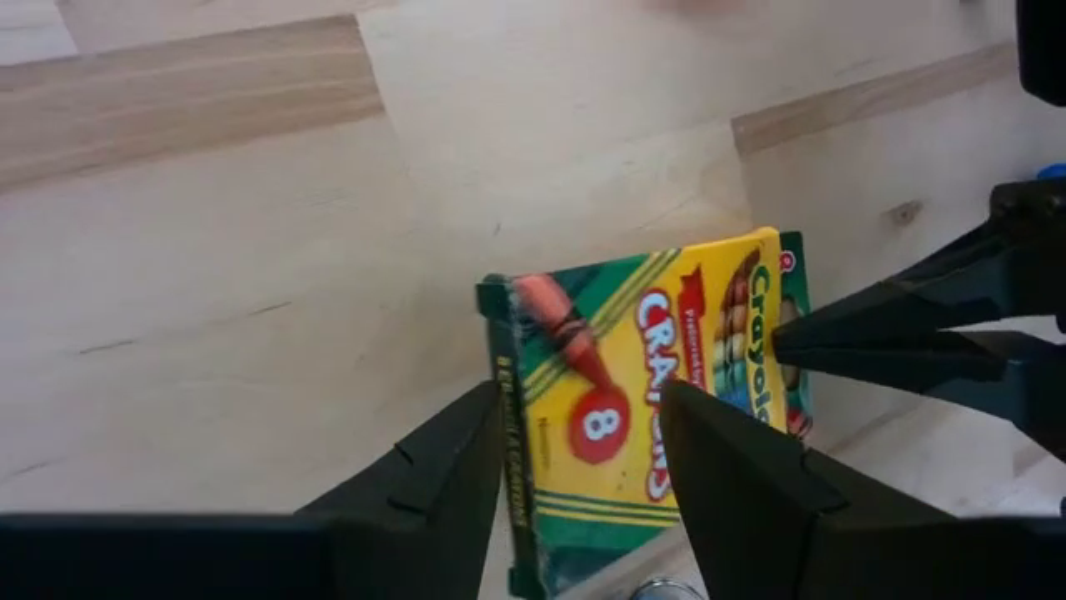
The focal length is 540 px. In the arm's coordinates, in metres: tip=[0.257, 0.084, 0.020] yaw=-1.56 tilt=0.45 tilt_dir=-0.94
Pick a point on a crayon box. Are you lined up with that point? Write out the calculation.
Crayon box: pixel (605, 327)
Where the gripper would land: (570, 389)
Gap right in the picture ≈ 0.009 m
Gap up in the picture ≈ 0.013 m
Picture right, in the arm's axes = (cos(yaw), sin(yaw)) = (cos(-1.56), sin(-1.56)) = (0.011, -1.000)
Picture up, in the arm's axes = (-sin(yaw), cos(yaw)) = (1.000, 0.011)
Move = gap right · picture right + gap up · picture up = 0.009 · (0.011, -1.000) + 0.013 · (1.000, 0.011) = (0.013, -0.009) m
Goal = tip + move = (0.257, 0.084) + (0.013, -0.009) = (0.270, 0.075) m
Length of the move = √(0.013² + (-0.009)²) = 0.016 m
Lined up (within 0.02 m)? 0.016 < 0.02, so yes
